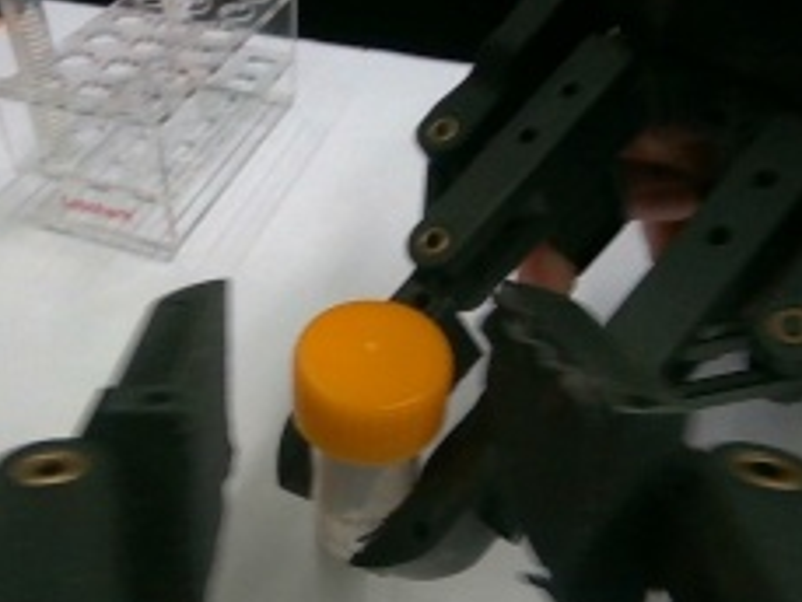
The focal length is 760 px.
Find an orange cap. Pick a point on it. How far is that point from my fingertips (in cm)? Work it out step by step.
Where the fingertips would meet: at (355, 370), depth ~ 11.4 cm
Orange cap: at (376, 362), depth ~ 9.8 cm
Forward = object depth - fingertip depth = 9.8 - 11.4 = -1.6 cm
Right of the fingertips ~ 0.1 cm
Down from the fingertips ~ -0.2 cm
Total distance = sqrt(forward**2 + right**2 + down**2) = sqrt((-1.6)**2 + 0.1**2 + (-0.2)**2) = 1.6 cm
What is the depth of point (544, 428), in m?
0.08
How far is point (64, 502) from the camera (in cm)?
6.7
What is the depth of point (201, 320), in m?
0.09
